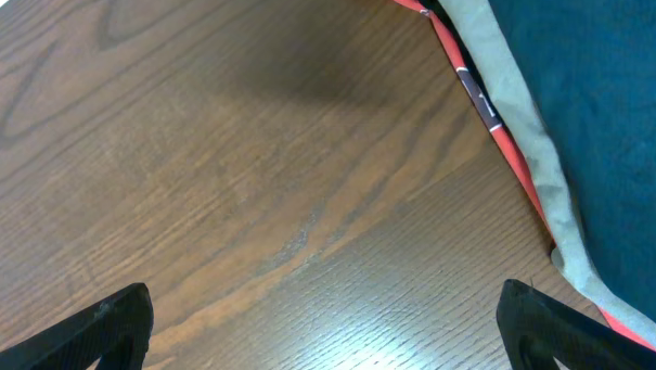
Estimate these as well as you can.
Q: Measure the navy garment seen at [596, 107] to the spot at pixel [350, 343], straight line.
[A] 0.051 m
[B] 0.214 m
[C] 0.104 m
[D] 0.025 m
A: B
Q: Measure the spot at pixel [311, 115] to the spot at pixel [444, 280], straight line.
[A] 0.153 m
[B] 0.033 m
[C] 0.071 m
A: A
Q: Measure the spot at pixel [480, 253] to the spot at pixel [264, 99], straight line.
[A] 0.195 m
[B] 0.277 m
A: A
Q: Measure the spot at pixel [484, 176] to the spot at pixel [4, 24], straight line.
[A] 0.956 m
[B] 0.640 m
[C] 1.429 m
[D] 0.428 m
A: D
Q: is the camera less than 0.1 m away from the spot at pixel [444, 280]
[A] No
[B] Yes
A: A
Q: I want to know how far the spot at pixel [264, 99] is from the camera.
[A] 0.273 m
[B] 0.034 m
[C] 0.067 m
[D] 0.136 m
A: A
Q: What is the distance between the camera and the navy garment seen at [596, 107]?
[A] 0.112 m
[B] 0.195 m
A: B
